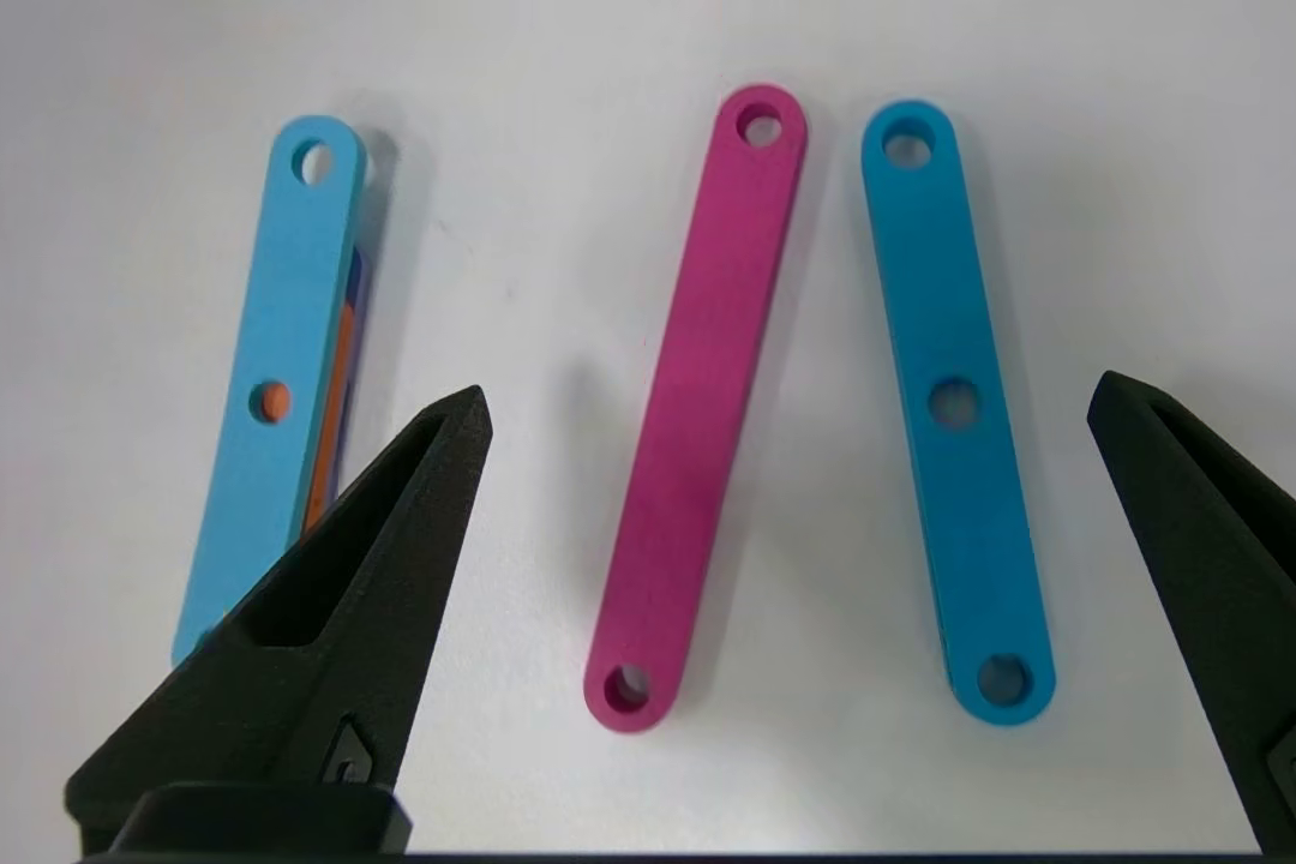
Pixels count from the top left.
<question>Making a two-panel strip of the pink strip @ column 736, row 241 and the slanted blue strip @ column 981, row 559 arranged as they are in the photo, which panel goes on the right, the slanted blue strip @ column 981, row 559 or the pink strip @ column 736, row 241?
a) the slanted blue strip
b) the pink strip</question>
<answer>a)</answer>
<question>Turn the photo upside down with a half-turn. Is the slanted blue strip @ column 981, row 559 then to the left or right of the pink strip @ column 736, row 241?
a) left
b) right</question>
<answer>a)</answer>
